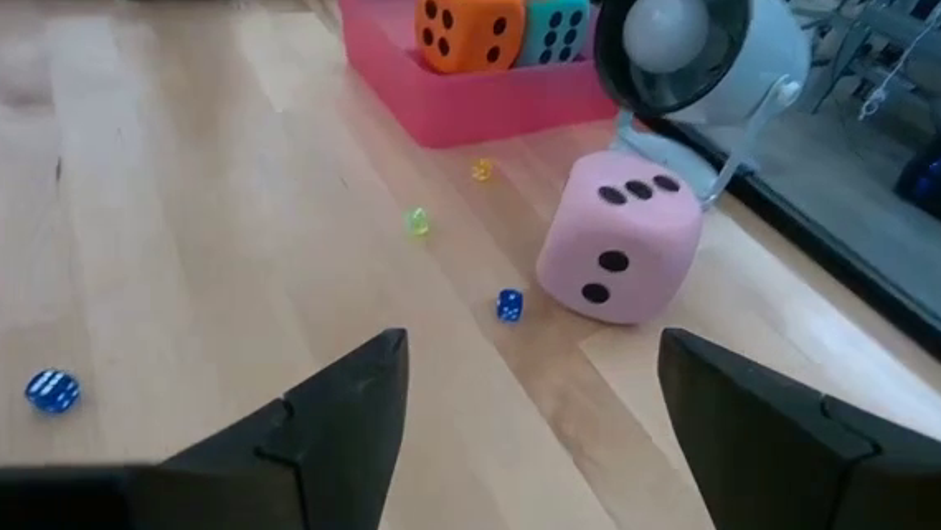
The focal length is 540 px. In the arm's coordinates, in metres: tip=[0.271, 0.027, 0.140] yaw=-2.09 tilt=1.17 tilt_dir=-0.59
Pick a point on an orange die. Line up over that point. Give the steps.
Orange die: at (469, 27)
Spot straight below the gripper: below the image
Offset right in the image ≈ -0.015 m
Offset up in the image ≈ 0.429 m
Image right, in the arm's axes = (cos(yaw), sin(yaw)) = (cos(-2.09), sin(-2.09)) = (-0.496, -0.868)
Image up, in the arm's axes = (-sin(yaw), cos(yaw)) = (0.868, -0.496)
Move = offset right × image right + offset up × image up = -0.015 × (-0.496, -0.868) + 0.429 × (0.868, -0.496) = (0.380, -0.200) m
Target = tip + move = (0.271, 0.027) + (0.380, -0.200) = (0.651, -0.173) m
Distance to move = √(0.380² + (-0.200)²) = 0.429 m
Lined up already (within 0.02 m)? 0.429 ≥ 0.02, so no
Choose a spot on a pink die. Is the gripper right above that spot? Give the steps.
Pink die: at (618, 238)
Spot straight below the gripper: below the image
Offset right in the image ≈ 0.074 m
Offset up in the image ≈ 0.152 m
Image right, in the arm's axes = (cos(yaw), sin(yaw)) = (cos(-2.09), sin(-2.09)) = (-0.496, -0.868)
Image up, in the arm's axes = (-sin(yaw), cos(yaw)) = (0.868, -0.496)
Move = offset right × image right + offset up × image up = 0.074 × (-0.496, -0.868) + 0.152 × (0.868, -0.496) = (0.095, -0.140) m
Target = tip + move = (0.271, 0.027) + (0.095, -0.140) = (0.366, -0.113) m
Distance to move = √(0.095² + (-0.140)²) = 0.169 m
Lined up (within 0.02 m)? 0.169 ≥ 0.02, so no
